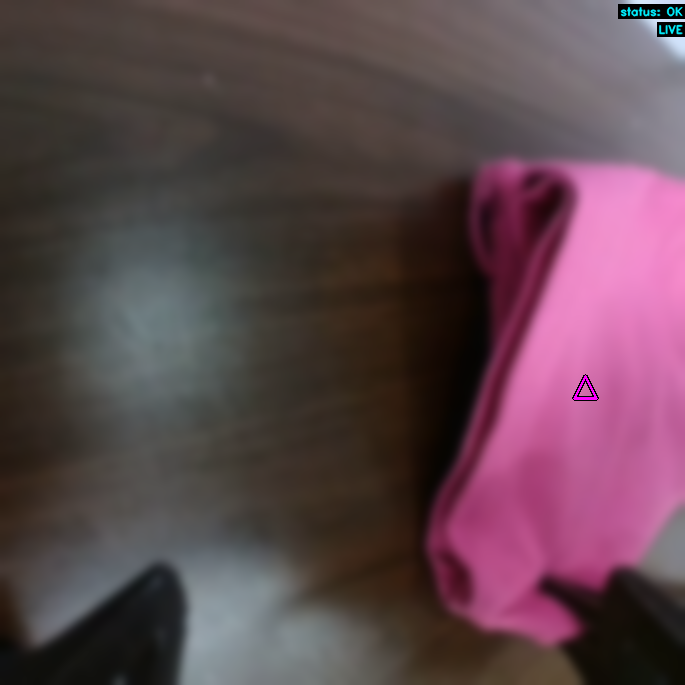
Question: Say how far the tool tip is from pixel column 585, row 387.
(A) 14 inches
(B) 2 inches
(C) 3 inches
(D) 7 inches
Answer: (D)

